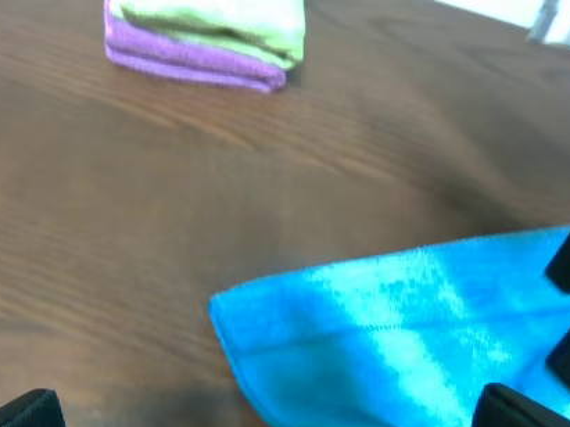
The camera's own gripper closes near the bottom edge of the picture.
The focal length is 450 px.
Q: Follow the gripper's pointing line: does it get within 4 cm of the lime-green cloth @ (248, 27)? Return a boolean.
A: false
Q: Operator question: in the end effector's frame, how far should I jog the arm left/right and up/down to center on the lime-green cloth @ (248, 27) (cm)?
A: 0.8 to the left, 7.5 up
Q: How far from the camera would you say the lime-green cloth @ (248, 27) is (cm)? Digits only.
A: 34.7
